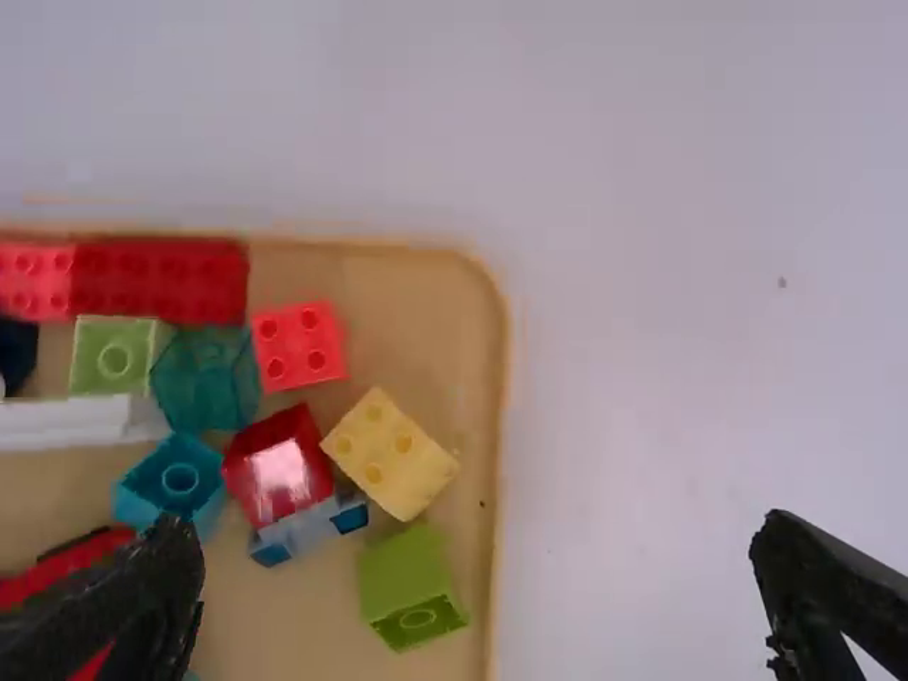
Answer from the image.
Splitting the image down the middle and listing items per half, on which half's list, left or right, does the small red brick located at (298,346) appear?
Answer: left
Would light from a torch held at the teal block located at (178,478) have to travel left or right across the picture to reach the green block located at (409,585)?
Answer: right
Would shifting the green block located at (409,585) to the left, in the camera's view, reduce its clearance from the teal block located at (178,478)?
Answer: yes
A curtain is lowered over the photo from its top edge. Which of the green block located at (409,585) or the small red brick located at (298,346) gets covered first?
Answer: the small red brick
